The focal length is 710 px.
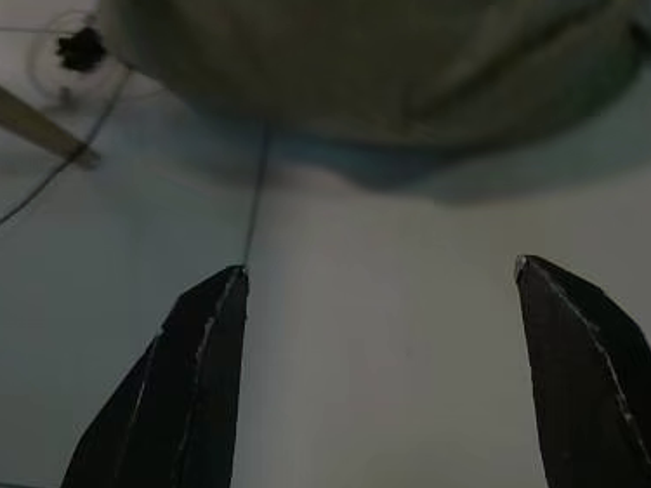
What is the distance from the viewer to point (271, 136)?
87.9 centimetres

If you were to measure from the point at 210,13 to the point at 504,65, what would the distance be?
0.835 feet

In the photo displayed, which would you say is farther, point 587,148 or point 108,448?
point 587,148

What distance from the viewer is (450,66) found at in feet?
1.92

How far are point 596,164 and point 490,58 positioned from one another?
0.33 metres

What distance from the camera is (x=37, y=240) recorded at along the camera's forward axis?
0.84 meters

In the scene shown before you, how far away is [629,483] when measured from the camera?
7.4cm

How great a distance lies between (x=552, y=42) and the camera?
0.58 meters

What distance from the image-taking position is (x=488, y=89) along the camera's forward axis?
2.006 ft

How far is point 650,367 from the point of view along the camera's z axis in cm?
8.0

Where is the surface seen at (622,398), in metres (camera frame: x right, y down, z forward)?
(0.032, 0.016, 0.077)

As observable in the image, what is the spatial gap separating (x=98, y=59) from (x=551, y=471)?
0.93 metres

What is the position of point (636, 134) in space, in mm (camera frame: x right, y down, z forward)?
(372, -131, 840)

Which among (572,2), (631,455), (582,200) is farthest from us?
(582,200)

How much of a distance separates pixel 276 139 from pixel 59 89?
0.980 ft

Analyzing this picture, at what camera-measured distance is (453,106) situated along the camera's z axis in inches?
24.68

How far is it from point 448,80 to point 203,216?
365 millimetres

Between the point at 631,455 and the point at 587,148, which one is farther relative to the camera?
the point at 587,148

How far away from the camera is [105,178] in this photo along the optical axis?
862 mm

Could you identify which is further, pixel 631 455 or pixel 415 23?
pixel 415 23

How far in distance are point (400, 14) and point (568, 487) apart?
506 mm

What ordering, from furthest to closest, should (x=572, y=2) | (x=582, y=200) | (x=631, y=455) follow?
1. (x=582, y=200)
2. (x=572, y=2)
3. (x=631, y=455)

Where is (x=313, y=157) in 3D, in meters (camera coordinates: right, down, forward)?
(-0.015, -0.108, 0.870)
